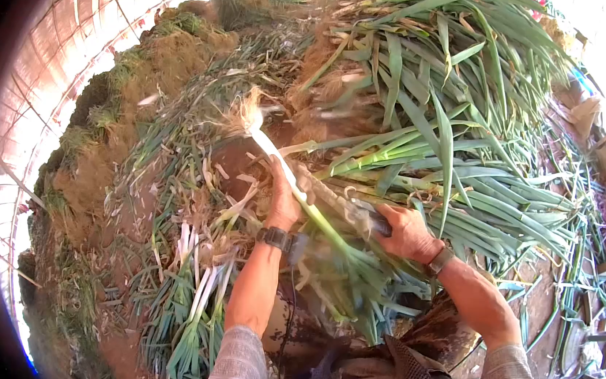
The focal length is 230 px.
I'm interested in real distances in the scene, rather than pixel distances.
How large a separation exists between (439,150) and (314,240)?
61.3 centimetres

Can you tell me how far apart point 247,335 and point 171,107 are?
225.7cm

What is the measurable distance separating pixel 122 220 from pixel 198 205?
3.176ft

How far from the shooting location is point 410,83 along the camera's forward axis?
473 mm

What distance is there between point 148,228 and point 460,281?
164.4 centimetres

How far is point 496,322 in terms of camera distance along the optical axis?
204mm

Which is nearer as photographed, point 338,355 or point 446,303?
point 446,303

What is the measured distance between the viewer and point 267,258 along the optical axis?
0.408 meters

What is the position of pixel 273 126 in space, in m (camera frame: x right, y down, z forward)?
(-0.184, -0.378, 1.314)

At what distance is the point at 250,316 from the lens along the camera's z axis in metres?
0.341

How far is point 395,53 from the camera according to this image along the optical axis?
46.3cm

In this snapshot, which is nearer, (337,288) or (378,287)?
(378,287)

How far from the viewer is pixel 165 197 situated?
4.077 feet

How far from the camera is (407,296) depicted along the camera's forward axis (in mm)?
742

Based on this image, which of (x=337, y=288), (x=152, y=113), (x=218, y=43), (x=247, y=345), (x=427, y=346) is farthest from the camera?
(x=218, y=43)

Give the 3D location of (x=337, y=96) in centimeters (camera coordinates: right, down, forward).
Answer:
(10.4, -29.5, 66.4)

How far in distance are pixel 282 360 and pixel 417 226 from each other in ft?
1.335

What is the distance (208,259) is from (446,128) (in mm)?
1005

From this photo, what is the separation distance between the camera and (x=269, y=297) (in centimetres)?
38.3

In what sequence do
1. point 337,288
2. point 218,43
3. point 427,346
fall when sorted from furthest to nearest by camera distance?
point 218,43, point 337,288, point 427,346

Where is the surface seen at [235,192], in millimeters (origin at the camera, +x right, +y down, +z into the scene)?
(-371, 17, 1200)

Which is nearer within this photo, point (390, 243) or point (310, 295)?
point (390, 243)

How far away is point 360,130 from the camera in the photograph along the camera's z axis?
2.417ft
